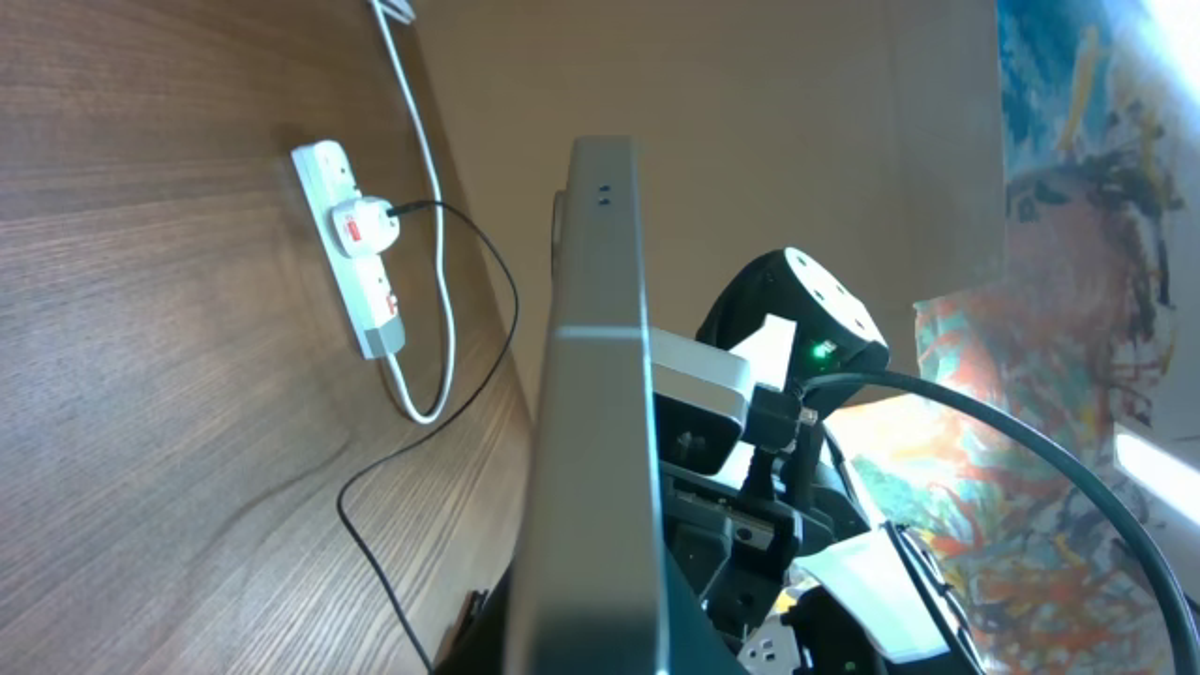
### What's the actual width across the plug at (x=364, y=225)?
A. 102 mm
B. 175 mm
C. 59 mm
C. 59 mm

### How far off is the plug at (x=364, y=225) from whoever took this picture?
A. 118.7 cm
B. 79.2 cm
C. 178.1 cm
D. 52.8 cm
D. 52.8 cm

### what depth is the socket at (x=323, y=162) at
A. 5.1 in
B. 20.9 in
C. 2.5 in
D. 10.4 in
B. 20.9 in

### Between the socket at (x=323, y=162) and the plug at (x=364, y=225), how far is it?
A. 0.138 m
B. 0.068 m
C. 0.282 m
B. 0.068 m

